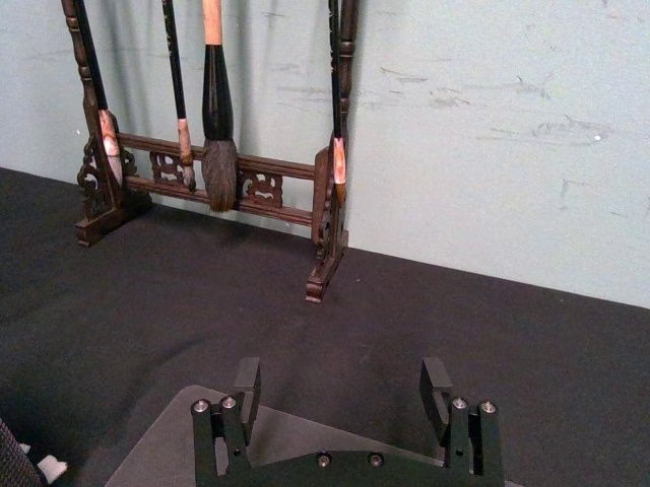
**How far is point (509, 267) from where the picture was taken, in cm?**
38.1 centimetres

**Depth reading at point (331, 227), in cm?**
35.3 centimetres

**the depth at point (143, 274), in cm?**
37.6 centimetres

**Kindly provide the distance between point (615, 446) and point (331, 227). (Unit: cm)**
24.8 centimetres

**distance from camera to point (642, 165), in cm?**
30.6 centimetres

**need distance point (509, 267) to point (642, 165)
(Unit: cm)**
13.1 centimetres

